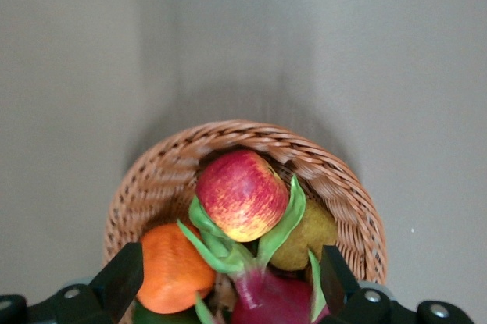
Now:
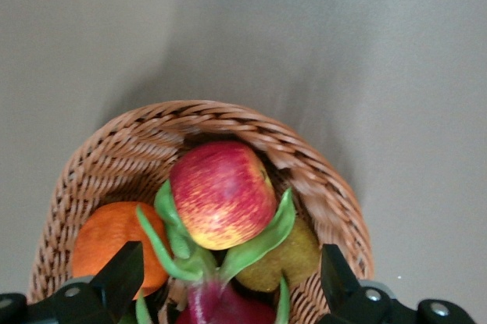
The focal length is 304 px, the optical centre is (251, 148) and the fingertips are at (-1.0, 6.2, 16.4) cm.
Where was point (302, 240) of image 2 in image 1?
[317, 215]
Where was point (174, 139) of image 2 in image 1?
[191, 162]
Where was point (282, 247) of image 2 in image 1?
[302, 225]
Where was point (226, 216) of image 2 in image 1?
[249, 209]
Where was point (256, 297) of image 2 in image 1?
[291, 276]
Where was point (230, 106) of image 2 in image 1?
[229, 122]
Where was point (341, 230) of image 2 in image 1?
[346, 198]
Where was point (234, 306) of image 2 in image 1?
[276, 286]
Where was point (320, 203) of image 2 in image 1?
[323, 181]
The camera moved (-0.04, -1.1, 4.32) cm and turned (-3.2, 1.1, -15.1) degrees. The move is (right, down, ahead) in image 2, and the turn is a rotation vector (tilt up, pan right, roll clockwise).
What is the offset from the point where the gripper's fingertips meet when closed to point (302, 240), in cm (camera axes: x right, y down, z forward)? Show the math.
In image 1: (317, 215)
Lens distortion: small
With the camera's turn undone = (317, 215) rotated by (3.2, -1.1, 15.1) degrees = (293, 211)
Disparity in y = 211 - 240 = -29 px
Pixels from centre = 211 - 148 = 63 px
Depth = (focal length × move down - pixels from centre × move ahead) / disparity = (304 × (-1.1) - 63 × 4.32) / (-29) = (-334.4 - 272.16) / (-29) = -606.56 / (-29) = 20.9 cm
Right of the camera = (x - centre x) × depth / focal length = (302 - 251) × 20.9 / 304 = 3.5 cm
Down from the camera = (y - centre y) × depth / focal length = (240 - 148) × 20.9 / 304 = 6.3 cm
Offset = (right, down, depth) - fingertips = (3.5, 6.3, 20.9) - (-1.0, 6.2, 16.4) = (4.5, 0.1, 4.5) cm
Between the fingers? no
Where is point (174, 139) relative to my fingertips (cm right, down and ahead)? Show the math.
In image 1: (191, 162)
Lens distortion: small
With the camera's turn undone = (191, 162) rotated by (3.2, -1.1, 15.1) degrees = (186, 128)
Disparity in x = 186 - 174 = 12 px
Pixels from centre = 186 - 251 = -65 px
Depth = (focal length × move right - pixels from centre × move ahead) / disparity = (304 × (-0.04) - (-65) × 4.32) / 12 = (-12.16 - (-280.8)) / 12 = 268.64 / 12 = 22.4 cm
Right of the camera = (x - centre x) × depth / focal length = (174 - 251) × 22.4 / 304 = -5.7 cm
Down from the camera = (y - centre y) × depth / focal length = (139 - 148) × 22.4 / 304 = -0.7 cm
Offset = (right, down, depth) - fingertips = (-5.7, -0.7, 22.4) - (-1.0, 6.2, 16.4) = (-4.7, -6.9, 6.0) cm
Between the fingers? no
